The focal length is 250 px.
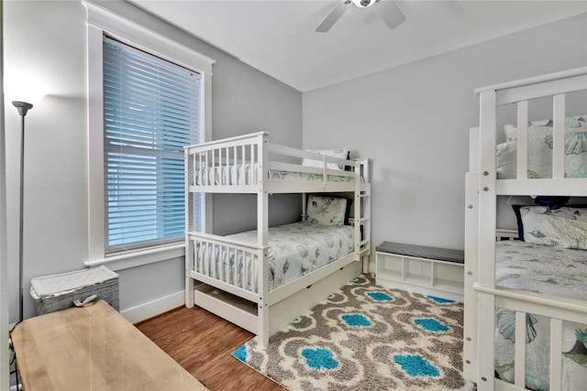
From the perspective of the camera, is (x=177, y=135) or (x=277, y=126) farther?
(x=277, y=126)

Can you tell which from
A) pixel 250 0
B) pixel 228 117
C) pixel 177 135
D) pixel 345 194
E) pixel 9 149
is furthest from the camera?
pixel 345 194

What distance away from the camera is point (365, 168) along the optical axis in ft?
10.0

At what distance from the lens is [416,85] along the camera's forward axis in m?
2.86

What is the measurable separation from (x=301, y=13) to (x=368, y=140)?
1.66 metres

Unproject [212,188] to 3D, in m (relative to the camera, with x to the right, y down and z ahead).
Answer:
(-0.66, -0.06, 2.03)

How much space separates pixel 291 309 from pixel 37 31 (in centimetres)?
254

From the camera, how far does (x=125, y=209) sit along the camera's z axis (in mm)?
1970

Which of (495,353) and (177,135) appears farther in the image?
(177,135)

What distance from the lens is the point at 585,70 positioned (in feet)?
2.68

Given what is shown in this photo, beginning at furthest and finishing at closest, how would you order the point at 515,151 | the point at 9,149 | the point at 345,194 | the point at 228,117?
1. the point at 345,194
2. the point at 228,117
3. the point at 9,149
4. the point at 515,151

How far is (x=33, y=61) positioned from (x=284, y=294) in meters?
2.23

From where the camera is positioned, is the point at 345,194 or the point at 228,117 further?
the point at 345,194

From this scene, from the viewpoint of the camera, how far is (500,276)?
122 cm

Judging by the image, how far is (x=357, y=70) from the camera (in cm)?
308

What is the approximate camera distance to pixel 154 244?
7.07ft

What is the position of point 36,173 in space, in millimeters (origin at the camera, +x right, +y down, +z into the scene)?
(-1610, -138, 1554)

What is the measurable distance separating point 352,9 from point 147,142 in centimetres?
203

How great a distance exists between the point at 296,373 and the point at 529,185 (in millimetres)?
1466

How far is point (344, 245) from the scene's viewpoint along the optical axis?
263cm

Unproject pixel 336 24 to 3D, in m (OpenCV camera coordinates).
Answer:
(0.38, -1.54, 2.23)

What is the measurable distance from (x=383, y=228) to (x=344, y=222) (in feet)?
1.60

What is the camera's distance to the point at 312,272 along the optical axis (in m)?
2.12
